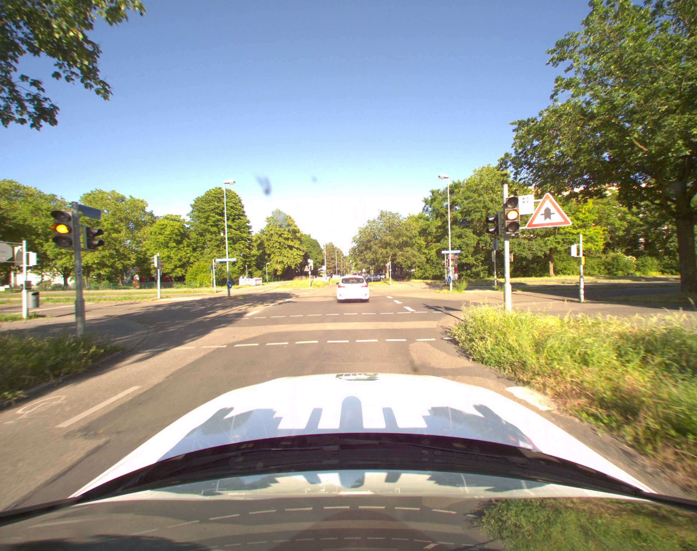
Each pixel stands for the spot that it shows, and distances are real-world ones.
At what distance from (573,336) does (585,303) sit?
11388 mm

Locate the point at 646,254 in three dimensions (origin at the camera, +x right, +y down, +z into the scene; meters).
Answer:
(51.85, -3.42, 46.13)

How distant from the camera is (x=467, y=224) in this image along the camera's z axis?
42064 mm

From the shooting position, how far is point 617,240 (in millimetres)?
54263

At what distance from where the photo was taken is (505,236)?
6160mm

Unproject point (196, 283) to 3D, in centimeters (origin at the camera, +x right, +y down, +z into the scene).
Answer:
(-1964, 125, 3257)

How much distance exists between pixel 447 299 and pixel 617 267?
148ft

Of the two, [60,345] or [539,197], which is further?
[539,197]

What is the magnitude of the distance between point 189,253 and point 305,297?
35.4 meters

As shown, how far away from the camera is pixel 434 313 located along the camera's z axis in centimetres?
998

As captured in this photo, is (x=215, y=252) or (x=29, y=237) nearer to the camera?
(x=29, y=237)

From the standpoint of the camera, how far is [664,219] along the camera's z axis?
1230cm

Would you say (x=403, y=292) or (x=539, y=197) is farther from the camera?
(x=403, y=292)

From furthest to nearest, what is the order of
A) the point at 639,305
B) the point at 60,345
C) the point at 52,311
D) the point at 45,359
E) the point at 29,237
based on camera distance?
the point at 29,237 > the point at 52,311 > the point at 639,305 > the point at 60,345 > the point at 45,359

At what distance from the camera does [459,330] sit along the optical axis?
18.3 ft

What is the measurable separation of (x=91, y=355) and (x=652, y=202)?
2117 cm

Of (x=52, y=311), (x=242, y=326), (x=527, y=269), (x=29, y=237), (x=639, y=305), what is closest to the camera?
(x=242, y=326)

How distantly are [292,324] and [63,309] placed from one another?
16168 millimetres

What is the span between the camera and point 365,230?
1795 inches

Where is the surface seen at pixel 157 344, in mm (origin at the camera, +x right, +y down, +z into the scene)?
(-4882, 1738, 6503)

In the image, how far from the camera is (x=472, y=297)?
16.2 metres

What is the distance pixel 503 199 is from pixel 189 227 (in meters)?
49.3

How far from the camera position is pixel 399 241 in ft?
129
